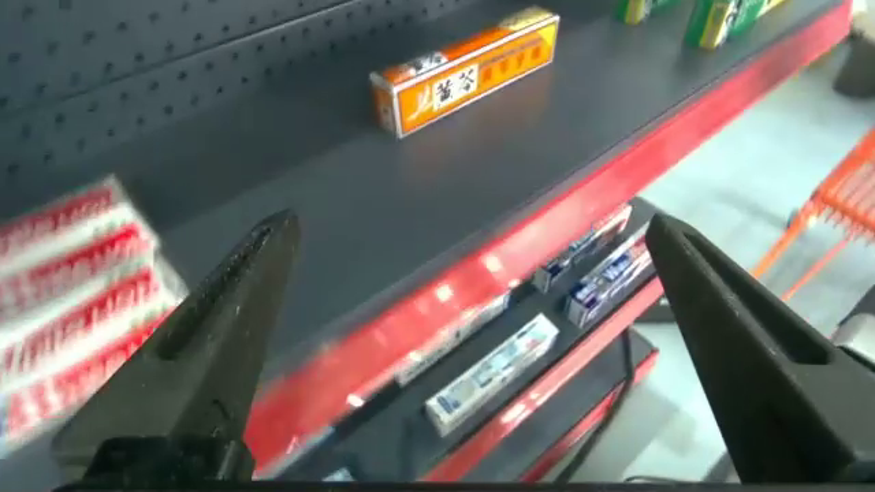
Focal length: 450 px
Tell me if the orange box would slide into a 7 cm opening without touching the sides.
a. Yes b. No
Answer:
a
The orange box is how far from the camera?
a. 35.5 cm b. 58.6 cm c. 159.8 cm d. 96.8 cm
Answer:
a
